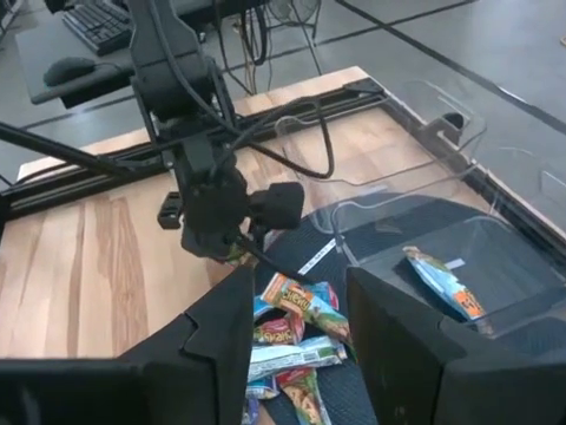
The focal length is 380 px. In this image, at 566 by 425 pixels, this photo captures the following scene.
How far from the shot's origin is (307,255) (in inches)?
20.45

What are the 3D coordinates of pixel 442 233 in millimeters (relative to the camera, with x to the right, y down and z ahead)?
(211, 27, 517)

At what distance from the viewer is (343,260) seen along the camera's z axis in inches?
19.98

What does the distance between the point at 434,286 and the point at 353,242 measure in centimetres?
12.3

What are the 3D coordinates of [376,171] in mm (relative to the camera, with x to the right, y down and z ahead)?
(150, -65, 624)

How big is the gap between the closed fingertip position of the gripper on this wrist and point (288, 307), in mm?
327

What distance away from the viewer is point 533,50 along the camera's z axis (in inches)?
103.15

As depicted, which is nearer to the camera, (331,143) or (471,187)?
(471,187)

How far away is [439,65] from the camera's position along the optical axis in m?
2.639

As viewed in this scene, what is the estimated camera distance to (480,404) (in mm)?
51

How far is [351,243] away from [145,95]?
0.321 meters

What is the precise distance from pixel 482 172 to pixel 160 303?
48.9 cm

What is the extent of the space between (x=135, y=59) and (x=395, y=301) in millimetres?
336

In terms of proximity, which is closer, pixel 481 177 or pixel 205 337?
pixel 205 337

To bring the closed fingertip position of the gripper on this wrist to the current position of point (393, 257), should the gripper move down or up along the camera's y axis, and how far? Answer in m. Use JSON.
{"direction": "down", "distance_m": 0.039}

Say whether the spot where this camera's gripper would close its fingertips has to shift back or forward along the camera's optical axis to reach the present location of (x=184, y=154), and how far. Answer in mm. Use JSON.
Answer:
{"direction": "forward", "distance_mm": 232}

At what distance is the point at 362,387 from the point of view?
0.391m

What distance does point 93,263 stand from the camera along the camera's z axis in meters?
0.557

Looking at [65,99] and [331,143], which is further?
[65,99]

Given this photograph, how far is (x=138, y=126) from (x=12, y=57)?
2624 millimetres

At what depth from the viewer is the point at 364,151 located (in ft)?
2.176

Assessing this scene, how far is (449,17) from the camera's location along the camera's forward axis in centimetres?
319.2

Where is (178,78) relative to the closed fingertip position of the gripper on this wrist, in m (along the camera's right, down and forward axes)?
(-0.098, -0.138, 0.226)

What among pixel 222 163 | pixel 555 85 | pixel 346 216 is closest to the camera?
pixel 222 163

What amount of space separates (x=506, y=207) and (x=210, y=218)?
15.91 inches

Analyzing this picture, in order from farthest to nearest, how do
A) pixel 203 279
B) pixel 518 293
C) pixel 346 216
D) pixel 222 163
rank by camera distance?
1. pixel 346 216
2. pixel 203 279
3. pixel 518 293
4. pixel 222 163

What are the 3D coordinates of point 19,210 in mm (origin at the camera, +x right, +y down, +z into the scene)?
(-467, -3, 651)
